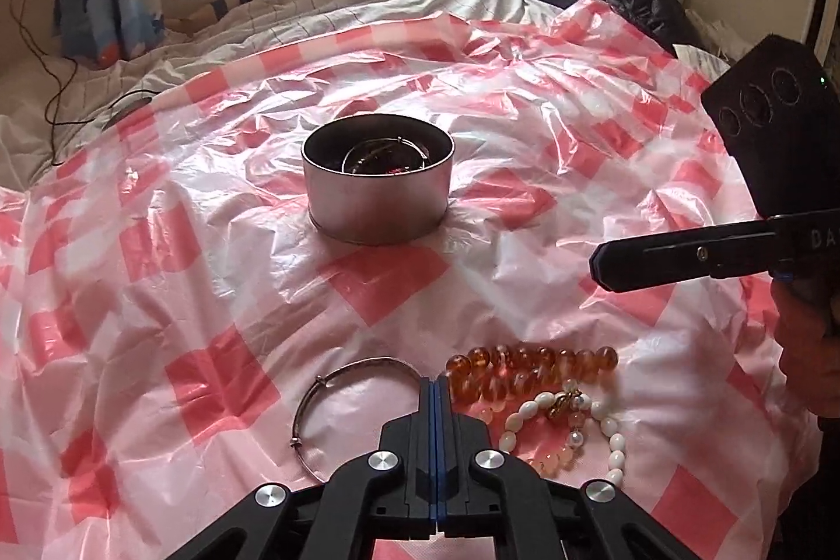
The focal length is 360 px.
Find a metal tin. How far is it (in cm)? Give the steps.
Location: (391, 208)
Endpoints: (305, 179), (450, 179)
Size in pixels = 450 - 305 = 145 px
Actual size: about 8.6 cm
Depth = focal length * actual size / size in pixels = 360 * 8.6 / 145 = 21.4 cm
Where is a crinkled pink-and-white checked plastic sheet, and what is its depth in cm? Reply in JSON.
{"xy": [158, 303], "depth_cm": 16.5}
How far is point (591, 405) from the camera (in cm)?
15.6
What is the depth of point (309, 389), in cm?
16.1
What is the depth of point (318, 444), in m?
0.145
